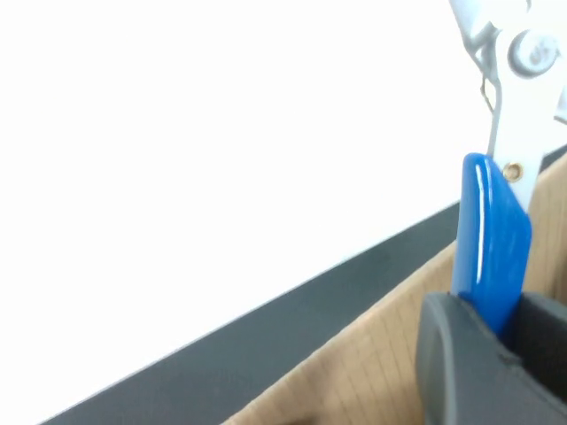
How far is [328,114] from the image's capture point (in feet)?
1.575

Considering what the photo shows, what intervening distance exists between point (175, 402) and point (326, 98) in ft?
0.914

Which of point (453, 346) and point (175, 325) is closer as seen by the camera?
point (453, 346)

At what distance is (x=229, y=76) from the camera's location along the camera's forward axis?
16.56 inches

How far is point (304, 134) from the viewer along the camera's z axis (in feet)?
1.565

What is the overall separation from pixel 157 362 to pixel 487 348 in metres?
0.384

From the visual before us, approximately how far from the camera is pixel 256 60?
0.425 meters

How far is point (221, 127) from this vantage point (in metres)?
0.442

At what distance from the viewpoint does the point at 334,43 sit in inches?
17.85

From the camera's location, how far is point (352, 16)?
449 mm

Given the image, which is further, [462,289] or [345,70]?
[345,70]

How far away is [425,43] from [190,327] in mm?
327

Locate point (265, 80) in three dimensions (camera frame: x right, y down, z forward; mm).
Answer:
(-12, -114, 436)

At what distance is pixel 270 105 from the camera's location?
44.8 cm

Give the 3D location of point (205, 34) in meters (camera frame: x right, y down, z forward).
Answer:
(-0.055, -0.138, 0.400)

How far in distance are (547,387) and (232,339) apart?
32.9 cm

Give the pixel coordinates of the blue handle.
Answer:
[487,238]

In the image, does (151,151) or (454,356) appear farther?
(151,151)
